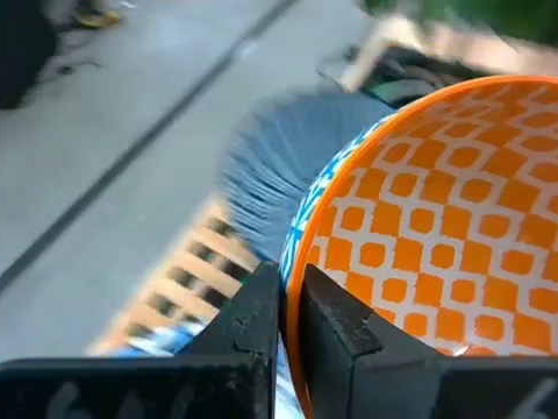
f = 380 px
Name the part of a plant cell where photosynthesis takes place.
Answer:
Photosynthesis takes place in the chloroplasts.
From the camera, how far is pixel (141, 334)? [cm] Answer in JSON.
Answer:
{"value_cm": 27}
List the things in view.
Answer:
In view are a black gripper, an orange and white patterned bowl, a blurry blue fringed object, a light wooden slatted object, some green foliage and a grey floor.
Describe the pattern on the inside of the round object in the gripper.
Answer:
It has a white lattice-like pattern over an orange background.
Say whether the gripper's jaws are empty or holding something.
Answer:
The gripper's jaws are holding something by its rim.
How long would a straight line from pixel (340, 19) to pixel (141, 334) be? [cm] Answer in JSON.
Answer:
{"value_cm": 199}
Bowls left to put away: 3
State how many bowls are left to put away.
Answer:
There are 3 bowls left to put away.
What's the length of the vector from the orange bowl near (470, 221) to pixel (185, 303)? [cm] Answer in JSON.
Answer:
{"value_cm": 21}
